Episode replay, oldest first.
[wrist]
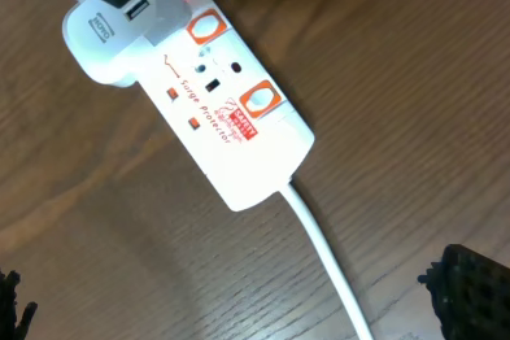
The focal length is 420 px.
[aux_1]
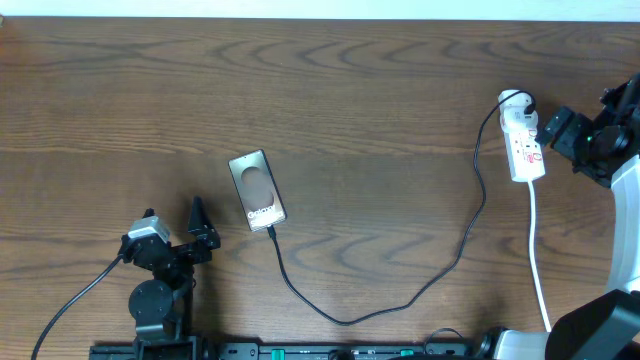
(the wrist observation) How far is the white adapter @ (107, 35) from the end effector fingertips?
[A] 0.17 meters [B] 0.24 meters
A
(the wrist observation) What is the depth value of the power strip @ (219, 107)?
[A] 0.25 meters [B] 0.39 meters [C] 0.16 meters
A
